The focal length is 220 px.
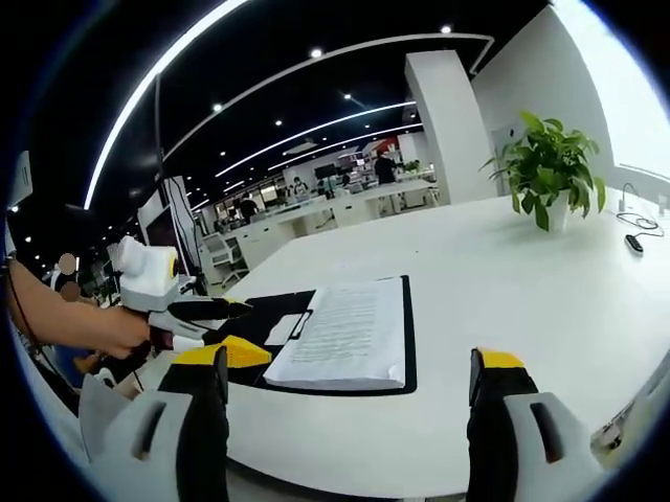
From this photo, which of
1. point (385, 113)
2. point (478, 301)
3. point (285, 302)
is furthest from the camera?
point (385, 113)

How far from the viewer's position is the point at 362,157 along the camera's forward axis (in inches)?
197.21

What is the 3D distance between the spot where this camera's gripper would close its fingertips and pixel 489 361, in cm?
9.0

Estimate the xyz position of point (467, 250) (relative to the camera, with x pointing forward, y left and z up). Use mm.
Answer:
(535, -336, 17)

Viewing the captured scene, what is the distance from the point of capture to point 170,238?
546 millimetres

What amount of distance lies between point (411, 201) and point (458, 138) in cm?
267.2

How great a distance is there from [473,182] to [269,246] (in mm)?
2796

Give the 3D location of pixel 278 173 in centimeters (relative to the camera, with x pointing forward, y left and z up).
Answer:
(566.0, 180.0, 232.4)

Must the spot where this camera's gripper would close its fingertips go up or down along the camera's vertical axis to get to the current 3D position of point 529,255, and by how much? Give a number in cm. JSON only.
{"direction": "up", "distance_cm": 6.4}

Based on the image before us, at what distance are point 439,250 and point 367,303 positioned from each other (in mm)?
294

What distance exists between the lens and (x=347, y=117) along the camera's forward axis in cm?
460.1

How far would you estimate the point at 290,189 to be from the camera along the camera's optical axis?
572.5 cm

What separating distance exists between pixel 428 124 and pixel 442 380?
307.7cm

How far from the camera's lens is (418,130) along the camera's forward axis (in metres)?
5.45

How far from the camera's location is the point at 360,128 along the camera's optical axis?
5.49 meters

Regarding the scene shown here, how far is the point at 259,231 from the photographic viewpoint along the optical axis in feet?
9.16

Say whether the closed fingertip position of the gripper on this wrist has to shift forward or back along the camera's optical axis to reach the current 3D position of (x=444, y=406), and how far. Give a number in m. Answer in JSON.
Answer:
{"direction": "forward", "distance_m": 0.065}

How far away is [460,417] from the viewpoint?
167mm

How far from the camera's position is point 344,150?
5751 millimetres

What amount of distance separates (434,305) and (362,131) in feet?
20.76

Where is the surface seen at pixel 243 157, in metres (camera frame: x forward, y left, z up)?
(4.932, 2.617, 2.591)

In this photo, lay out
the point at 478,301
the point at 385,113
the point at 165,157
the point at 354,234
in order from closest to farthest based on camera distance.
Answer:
the point at 478,301
the point at 354,234
the point at 165,157
the point at 385,113

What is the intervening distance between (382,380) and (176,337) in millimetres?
243

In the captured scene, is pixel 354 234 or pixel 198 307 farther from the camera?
pixel 354 234

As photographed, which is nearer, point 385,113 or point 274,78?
point 274,78

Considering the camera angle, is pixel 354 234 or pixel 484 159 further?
pixel 484 159

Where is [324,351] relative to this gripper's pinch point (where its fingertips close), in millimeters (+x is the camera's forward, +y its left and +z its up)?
(205, 36, -91)
